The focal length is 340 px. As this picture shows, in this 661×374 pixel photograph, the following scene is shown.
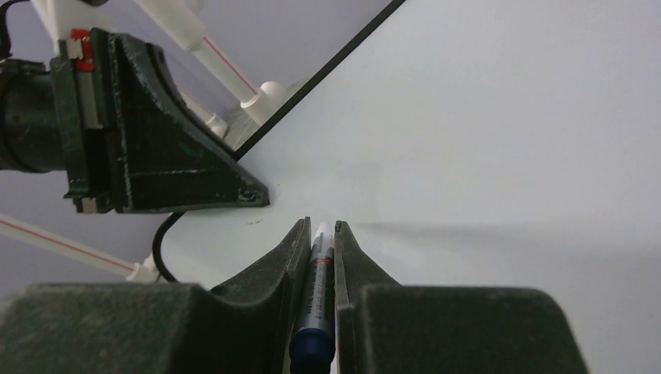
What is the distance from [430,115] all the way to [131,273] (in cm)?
62.1

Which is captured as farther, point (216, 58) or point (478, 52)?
point (216, 58)

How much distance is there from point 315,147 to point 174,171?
0.087 m

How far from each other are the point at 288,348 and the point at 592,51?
0.806 feet

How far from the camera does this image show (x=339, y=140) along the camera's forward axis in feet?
0.717

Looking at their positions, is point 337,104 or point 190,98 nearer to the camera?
point 337,104

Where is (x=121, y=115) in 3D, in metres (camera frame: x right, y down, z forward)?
(-0.118, -0.038, 0.184)

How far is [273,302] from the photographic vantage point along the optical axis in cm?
6.5

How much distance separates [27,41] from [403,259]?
0.737 metres

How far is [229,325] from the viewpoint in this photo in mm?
45

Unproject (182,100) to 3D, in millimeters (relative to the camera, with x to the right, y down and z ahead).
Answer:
(-101, -56, 219)

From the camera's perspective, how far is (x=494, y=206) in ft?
0.698

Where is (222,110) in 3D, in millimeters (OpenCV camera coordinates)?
(-298, -197, 882)

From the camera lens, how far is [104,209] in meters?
0.188

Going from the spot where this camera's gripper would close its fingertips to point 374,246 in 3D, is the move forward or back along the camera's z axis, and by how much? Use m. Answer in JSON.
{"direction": "forward", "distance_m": 0.069}

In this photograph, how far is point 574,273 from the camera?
0.212m

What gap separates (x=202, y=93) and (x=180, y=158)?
0.707 metres

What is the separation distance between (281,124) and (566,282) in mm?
209

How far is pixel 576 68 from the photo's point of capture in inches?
8.20

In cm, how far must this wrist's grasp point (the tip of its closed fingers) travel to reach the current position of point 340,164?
7.7

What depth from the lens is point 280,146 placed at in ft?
0.727

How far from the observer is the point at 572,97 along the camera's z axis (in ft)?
0.685

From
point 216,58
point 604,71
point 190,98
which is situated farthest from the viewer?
point 190,98

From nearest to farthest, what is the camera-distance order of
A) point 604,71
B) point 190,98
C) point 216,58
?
1. point 604,71
2. point 216,58
3. point 190,98

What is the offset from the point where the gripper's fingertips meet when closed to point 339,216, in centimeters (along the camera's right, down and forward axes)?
(0.8, 0.1, 7.0)

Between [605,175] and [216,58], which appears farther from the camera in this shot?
[216,58]

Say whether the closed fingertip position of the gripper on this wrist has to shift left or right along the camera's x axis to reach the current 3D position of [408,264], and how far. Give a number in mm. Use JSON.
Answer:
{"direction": "right", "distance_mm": 52}
